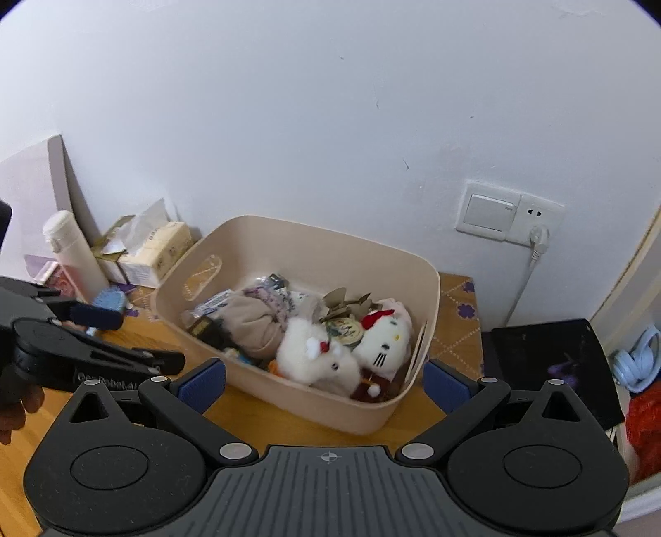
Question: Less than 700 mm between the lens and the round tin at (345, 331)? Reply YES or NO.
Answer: YES.

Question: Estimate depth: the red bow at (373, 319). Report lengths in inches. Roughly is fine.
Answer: 13 in.

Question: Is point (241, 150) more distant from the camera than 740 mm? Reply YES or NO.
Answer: NO.

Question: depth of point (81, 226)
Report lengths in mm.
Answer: 612 mm.

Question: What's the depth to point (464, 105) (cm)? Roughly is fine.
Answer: 31 cm.

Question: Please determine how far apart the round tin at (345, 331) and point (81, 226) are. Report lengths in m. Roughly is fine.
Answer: 0.75 m.

